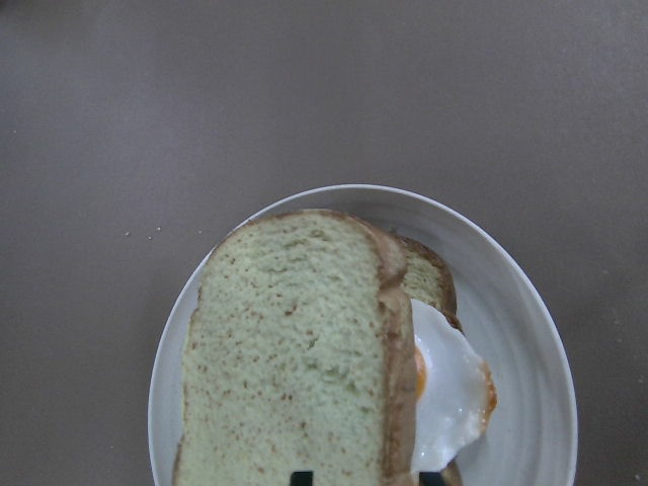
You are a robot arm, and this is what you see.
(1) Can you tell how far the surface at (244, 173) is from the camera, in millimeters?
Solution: 302 mm
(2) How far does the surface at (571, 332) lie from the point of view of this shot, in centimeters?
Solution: 20.2 cm
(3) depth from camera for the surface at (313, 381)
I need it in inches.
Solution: 7.3 in
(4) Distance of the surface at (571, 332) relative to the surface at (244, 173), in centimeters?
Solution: 20.5 cm
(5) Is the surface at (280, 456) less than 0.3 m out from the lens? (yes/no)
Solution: Yes
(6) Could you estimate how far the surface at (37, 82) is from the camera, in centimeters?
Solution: 43.7 cm
